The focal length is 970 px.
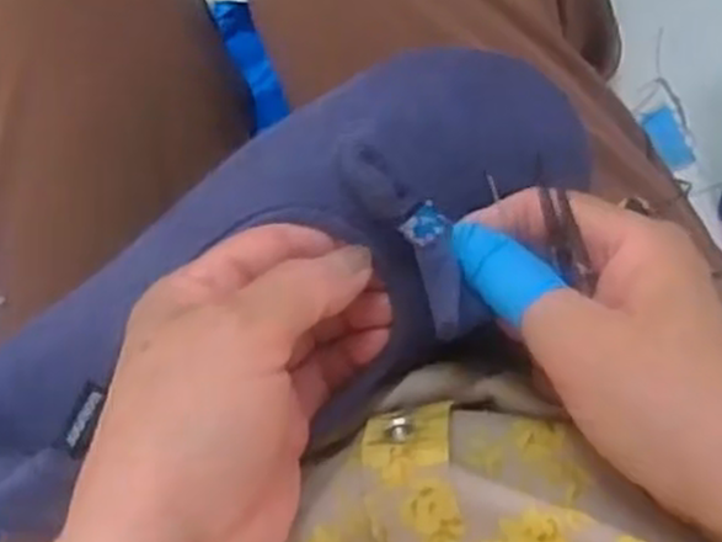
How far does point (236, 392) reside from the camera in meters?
0.26

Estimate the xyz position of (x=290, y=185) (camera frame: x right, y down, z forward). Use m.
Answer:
(-0.024, -0.029, 0.333)

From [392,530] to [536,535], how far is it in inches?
1.81

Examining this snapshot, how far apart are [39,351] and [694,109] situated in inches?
25.70

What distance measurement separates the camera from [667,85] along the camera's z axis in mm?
838

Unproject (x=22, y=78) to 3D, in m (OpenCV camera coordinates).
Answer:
(-0.133, -0.076, 0.391)

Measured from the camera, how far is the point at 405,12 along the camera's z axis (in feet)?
1.22

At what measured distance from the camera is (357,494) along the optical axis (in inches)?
12.34

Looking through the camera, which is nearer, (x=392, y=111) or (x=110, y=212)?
(x=392, y=111)

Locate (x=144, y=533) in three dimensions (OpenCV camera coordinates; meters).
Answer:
(-0.054, 0.066, 0.247)

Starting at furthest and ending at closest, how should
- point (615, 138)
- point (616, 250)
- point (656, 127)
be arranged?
1. point (656, 127)
2. point (615, 138)
3. point (616, 250)

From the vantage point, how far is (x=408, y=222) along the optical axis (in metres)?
0.31

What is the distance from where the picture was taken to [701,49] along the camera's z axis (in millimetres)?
836

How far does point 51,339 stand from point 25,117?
0.09 meters

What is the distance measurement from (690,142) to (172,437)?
69.1 cm

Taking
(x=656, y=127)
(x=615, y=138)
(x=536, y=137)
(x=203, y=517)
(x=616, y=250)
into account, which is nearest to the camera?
(x=203, y=517)

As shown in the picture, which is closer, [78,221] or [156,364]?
[156,364]

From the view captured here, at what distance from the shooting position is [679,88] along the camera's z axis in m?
0.84

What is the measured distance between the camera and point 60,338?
35.7 centimetres

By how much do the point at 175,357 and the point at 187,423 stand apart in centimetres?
1.9

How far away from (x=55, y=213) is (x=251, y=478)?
173mm

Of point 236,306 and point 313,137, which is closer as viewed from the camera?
point 236,306

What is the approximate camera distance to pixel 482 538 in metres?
0.30
